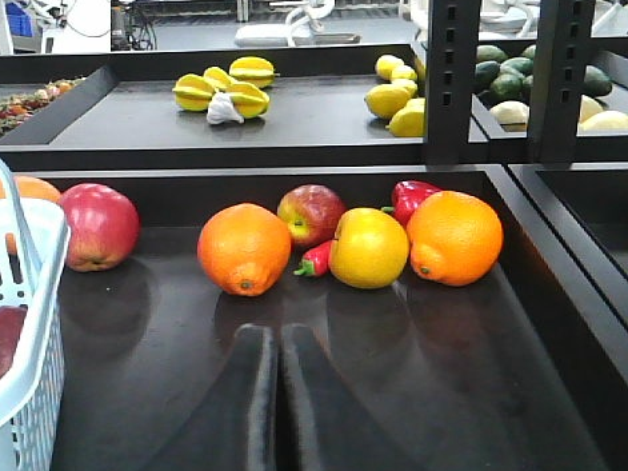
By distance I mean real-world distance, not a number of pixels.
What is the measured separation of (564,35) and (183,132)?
680mm

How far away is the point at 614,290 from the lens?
1.845 ft

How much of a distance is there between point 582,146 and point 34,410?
29.88 inches

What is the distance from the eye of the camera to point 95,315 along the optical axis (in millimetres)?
651

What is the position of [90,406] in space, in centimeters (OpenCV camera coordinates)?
(-17.9, 13.7, 52.7)

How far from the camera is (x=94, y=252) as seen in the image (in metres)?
0.695

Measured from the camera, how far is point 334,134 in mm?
1165

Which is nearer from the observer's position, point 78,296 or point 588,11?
point 78,296

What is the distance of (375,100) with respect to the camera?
1206mm

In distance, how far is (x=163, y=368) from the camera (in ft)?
1.872

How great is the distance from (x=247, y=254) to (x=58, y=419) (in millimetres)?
228

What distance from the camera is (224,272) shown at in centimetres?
64.5

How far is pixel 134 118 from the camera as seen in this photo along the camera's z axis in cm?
129.0

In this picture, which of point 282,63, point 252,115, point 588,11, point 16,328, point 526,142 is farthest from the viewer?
point 282,63

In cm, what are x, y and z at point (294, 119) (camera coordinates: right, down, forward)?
(-3.8, -22.1, 124.6)

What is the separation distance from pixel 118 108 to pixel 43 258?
92.8cm

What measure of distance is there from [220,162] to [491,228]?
40.2 centimetres

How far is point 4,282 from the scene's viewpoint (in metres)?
0.527

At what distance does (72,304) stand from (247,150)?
0.339 metres

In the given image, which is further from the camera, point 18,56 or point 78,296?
point 18,56

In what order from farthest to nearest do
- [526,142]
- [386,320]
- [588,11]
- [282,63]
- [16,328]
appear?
[282,63] > [526,142] > [588,11] > [386,320] > [16,328]

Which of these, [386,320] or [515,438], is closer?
[515,438]

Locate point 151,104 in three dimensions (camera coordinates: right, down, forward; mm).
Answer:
(-347, -279, 1382)
